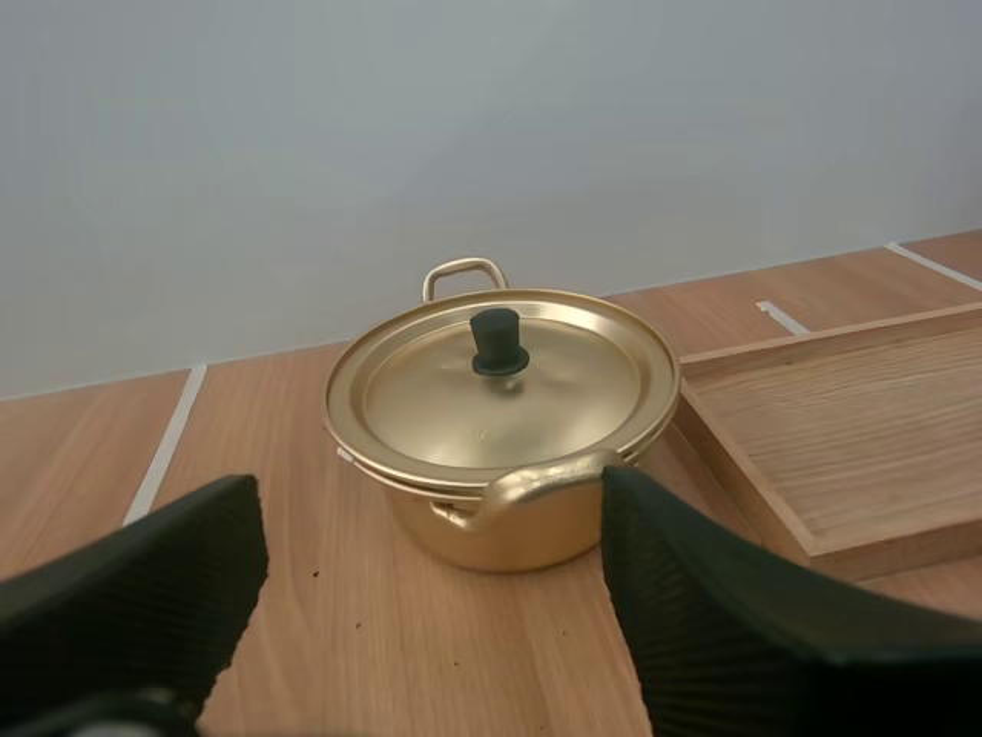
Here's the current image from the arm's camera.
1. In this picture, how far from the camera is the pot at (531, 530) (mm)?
249mm
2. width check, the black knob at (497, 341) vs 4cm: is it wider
no
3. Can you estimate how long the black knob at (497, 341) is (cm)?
3.3cm
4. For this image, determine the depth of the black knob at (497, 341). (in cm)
27.7cm
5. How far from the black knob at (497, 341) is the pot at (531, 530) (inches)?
3.4in
